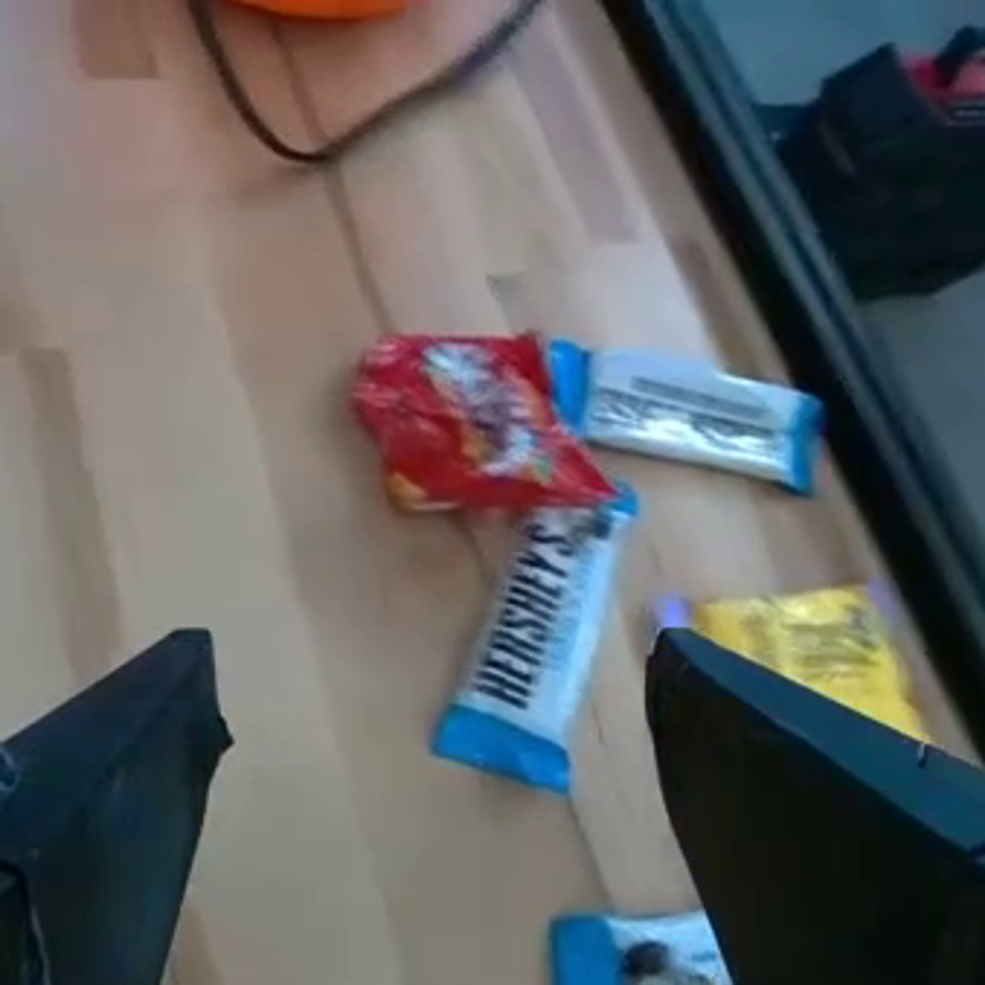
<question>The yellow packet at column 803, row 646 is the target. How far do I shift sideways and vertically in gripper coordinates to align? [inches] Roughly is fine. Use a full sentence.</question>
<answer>Aligning the claw with the yellow packet at column 803, row 646 in the end effector's frame takes 4 inches right and 3 inches down.</answer>
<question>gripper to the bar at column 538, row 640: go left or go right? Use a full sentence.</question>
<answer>To center on the bar at column 538, row 640, the arm must translate right.</answer>
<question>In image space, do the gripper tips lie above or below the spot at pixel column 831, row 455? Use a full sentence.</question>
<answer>In the photo, the gripper tips are below the spot at pixel column 831, row 455.</answer>
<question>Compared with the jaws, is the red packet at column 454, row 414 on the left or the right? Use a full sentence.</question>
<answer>In the photo, the red packet at column 454, row 414 is found to the right of the gripper.</answer>
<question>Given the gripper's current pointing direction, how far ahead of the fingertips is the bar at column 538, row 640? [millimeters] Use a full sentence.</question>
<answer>The forward offset of the bar at column 538, row 640 from the gripper's fingertips along the tool axis is 119 millimeters.</answer>
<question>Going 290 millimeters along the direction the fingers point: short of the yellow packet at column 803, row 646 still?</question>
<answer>no</answer>
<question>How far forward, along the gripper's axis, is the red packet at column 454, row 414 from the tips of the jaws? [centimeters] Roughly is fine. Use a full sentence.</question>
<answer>In the pointing direction, the distance still to close between the jaws and the red packet at column 454, row 414 is 15 centimeters.</answer>
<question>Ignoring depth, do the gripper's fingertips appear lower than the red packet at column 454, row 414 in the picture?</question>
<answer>Yes.</answer>
